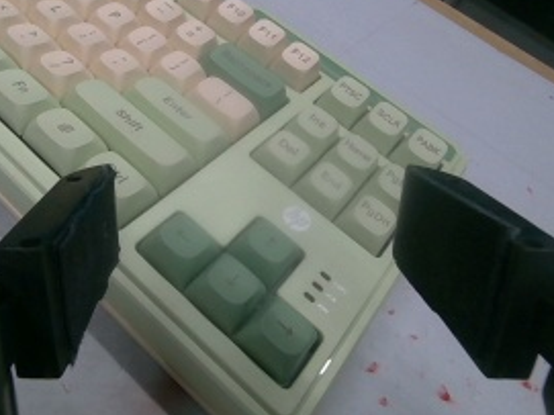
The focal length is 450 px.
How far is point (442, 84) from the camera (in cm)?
30.0
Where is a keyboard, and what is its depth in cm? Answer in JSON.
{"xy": [76, 56], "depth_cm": 17.0}
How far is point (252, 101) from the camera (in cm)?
17.7
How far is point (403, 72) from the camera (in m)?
0.296
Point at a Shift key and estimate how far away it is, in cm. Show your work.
Pixel: (133, 135)
Edge pixels: (78, 85), (183, 181)
Size in the image = √((183 - 78)² + (181 - 85)²) = 142 px
Real size ≈ 5.0 cm
Depth = focal length · real size / size in the image = 450 · 5.0 / 142 = 15.8 cm
